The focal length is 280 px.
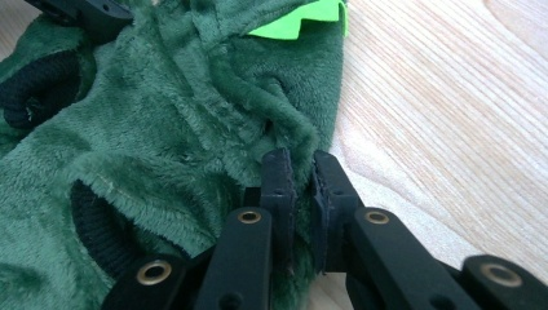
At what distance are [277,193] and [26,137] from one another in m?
0.079

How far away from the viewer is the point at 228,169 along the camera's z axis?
0.090m

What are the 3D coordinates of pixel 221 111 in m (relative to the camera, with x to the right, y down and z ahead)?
(-0.018, -0.015, 0.100)

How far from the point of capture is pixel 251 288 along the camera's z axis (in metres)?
0.048

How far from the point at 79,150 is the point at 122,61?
1.71 inches

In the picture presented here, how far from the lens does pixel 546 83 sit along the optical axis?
0.392 ft

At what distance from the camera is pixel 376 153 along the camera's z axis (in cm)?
11.6

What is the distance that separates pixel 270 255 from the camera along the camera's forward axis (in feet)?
0.199

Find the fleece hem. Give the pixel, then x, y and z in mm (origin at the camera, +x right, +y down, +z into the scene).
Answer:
[160,115], at (-39, -13, 96)

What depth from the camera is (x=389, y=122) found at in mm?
120

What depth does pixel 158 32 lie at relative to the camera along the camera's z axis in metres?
0.123

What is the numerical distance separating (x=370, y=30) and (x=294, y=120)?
0.078 metres

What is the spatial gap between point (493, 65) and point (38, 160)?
178 millimetres

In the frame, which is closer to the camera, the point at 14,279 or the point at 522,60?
the point at 14,279

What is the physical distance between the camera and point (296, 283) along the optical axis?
0.263 feet

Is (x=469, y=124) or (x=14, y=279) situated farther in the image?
(x=469, y=124)

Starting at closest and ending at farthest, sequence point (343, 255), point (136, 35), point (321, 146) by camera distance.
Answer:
point (343, 255) → point (321, 146) → point (136, 35)

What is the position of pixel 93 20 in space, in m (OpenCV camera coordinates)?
(-0.068, -0.051, 0.106)
